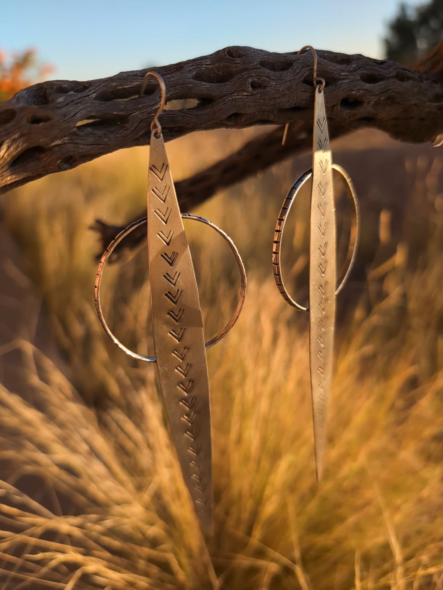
**Question:** How long is the curved ear wire at pixel <313, 81> in actual size? Use inches.
**Answer:** about 1.0 inches

**Question:** Quick check: width of the curved ear wire at pixel <313, 81>? Use inches.
**Answer:** about 0.4 inches

**Question:** the dangle earring at pixel <176, 320> how wide
Use inches.
**Answer:** about 1.2 inches

**Question:** Check the length of the dangle earring at pixel <176, 320>. Use inches.
**Answer:** about 4.0 inches

**Question:** What is the distance between the camera and the dangle earring at pixel <176, 320>? Use inches.
**Answer:** about 6.9 inches

**Question:** Give me the depth of the curved ear wire at pixel <313, 81>. Use inches.
**Answer:** about 7.5 inches

